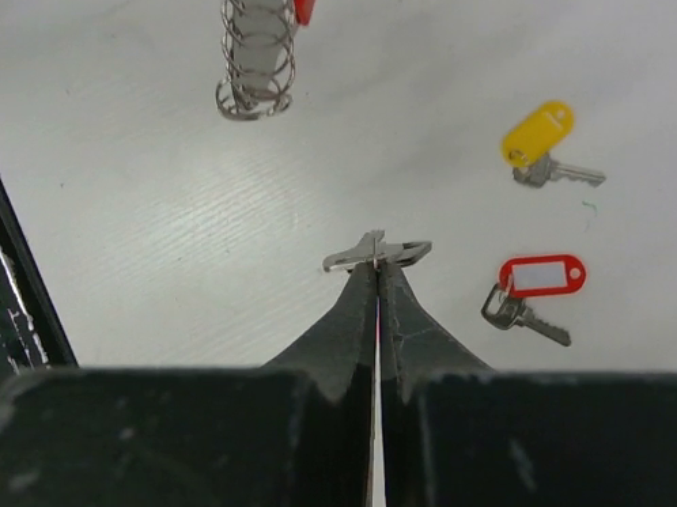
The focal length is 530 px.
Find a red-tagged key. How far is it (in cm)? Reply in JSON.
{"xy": [526, 275], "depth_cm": 29.7}
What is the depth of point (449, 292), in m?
0.301
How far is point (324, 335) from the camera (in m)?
0.092
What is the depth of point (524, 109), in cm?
31.2
